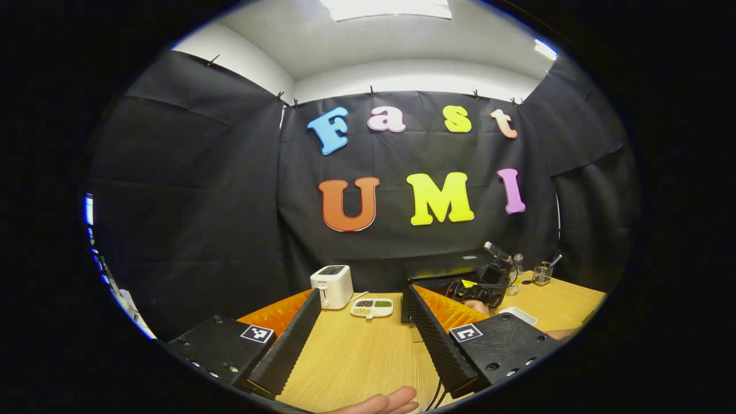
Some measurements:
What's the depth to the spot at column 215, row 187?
Somewhere near 53.8 cm.
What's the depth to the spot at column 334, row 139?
Somewhere near 95.8 cm.
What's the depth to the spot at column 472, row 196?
Somewhere near 81.4 cm.
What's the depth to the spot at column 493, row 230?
Somewhere near 75.3 cm.
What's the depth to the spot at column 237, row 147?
Somewhere near 63.0 cm.
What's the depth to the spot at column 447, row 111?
Somewhere near 88.6 cm.
